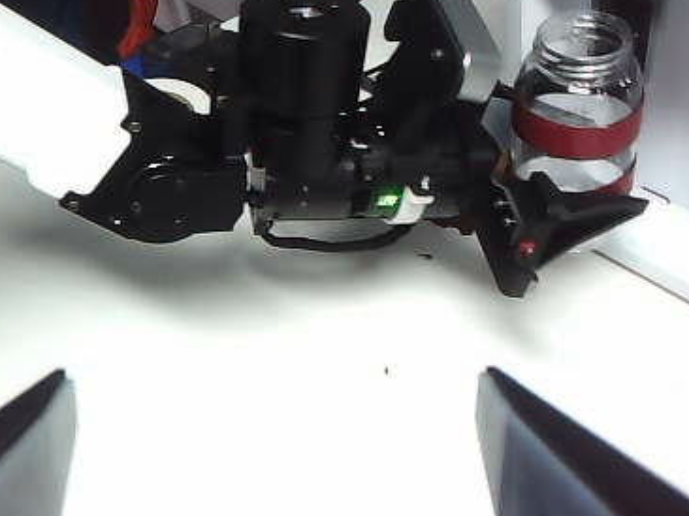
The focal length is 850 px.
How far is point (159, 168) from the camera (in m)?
0.42
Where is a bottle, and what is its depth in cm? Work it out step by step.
Position in the image: (576, 106)
Opposite edges: (575, 191), (581, 12)
Apparent size = √((581 − 575)² + (191 − 12)²) = 179 px
Real size ≈ 9.4 cm
Distance = focal length × real size ÷ apparent size = 850 × 9.4 ÷ 179 = 44.6 cm
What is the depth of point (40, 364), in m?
0.56
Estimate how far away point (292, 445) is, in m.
0.47
